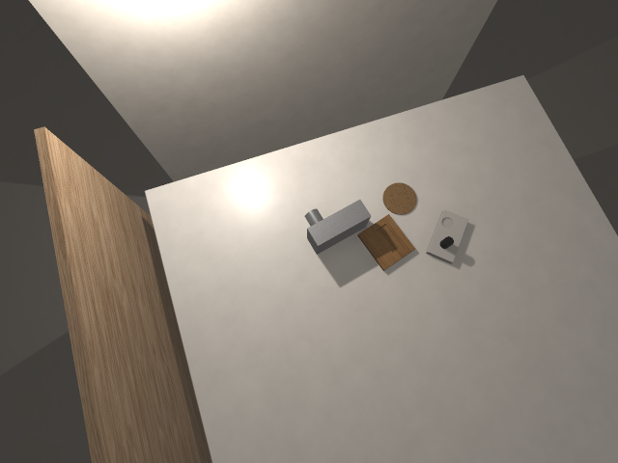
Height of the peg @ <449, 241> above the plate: 3.5 cm
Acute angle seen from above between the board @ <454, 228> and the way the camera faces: 23 deg
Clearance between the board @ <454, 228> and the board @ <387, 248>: 3.1 cm
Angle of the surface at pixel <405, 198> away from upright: 90 deg
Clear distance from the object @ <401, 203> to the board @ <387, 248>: 1.3 cm
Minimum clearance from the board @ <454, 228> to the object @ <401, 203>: 7.1 cm
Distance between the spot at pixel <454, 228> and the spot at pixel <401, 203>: 15.4 cm
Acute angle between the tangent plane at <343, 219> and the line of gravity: 90 deg
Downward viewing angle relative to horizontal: 74 deg
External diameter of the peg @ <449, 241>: 2.4 cm
